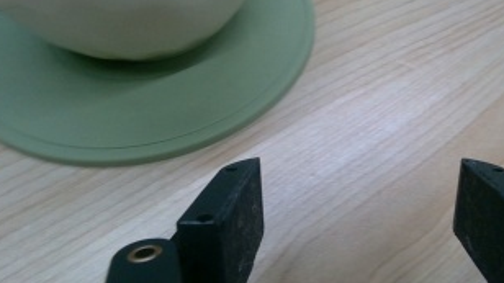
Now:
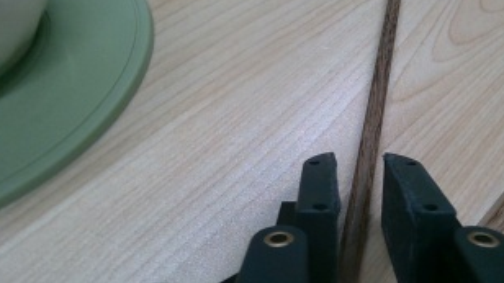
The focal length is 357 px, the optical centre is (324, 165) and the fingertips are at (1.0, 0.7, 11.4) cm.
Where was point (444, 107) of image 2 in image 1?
out of view
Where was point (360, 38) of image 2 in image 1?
[491, 58]
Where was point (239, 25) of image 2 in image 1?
[386, 30]
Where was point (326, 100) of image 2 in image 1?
[461, 108]
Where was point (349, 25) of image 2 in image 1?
[481, 45]
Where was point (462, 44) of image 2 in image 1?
out of view
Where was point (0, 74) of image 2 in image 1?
[201, 43]
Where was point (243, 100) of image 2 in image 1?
[389, 95]
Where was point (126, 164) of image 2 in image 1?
[295, 131]
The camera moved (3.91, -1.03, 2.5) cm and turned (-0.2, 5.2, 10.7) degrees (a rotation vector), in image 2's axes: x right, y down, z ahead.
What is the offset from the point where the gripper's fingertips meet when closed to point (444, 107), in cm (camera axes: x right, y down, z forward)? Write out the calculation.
Match in image 1: out of view, so can't triangulate
Depth ≈ 13.6 cm
Right of the camera = (x − centre x) × depth / focal length = (444 − 324) × 13.6 / 357 = 4.6 cm
Down from the camera = (y − centre y) × depth / focal length = (107 − 165) × 13.6 / 357 = -2.2 cm
From the fingertips = (right, down, depth) − fingertips = (4.6, -2.2, 13.6) − (1.0, 0.7, 11.4) = (3.6, -2.9, 2.2) cm
Between the fingers? no
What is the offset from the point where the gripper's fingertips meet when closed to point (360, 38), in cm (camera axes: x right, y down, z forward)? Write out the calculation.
Match in image 1: (491, 58)
Lens distortion: small
With the camera's turn undone = (491, 58) rotated by (0.2, -5.2, -10.7) degrees = (432, 35)
Parallax in x = 432 − 360 = 72 px
Pixels from centre = 432 − 324 = 108 px
Depth = (focal length × move right − pixels from centre × move ahead) / parallax = (357 × 3.91 − 108 × 2.5) / 72 = (1395.87 − 270) / 72 = 1125.87 / 72 = 15.6 cm
Right of the camera = (x − centre x) × depth / focal length = (360 − 324) × 15.6 / 357 = 1.6 cm
Down from the camera = (y − centre y) × depth / focal length = (38 − 165) × 15.6 / 357 = -5.5 cm
From the fingertips = (right, down, depth) − fingertips = (1.6, -5.5, 15.6) − (1.0, 0.7, 11.4) = (0.6, -6.2, 4.2) cm
Between the fingers? no
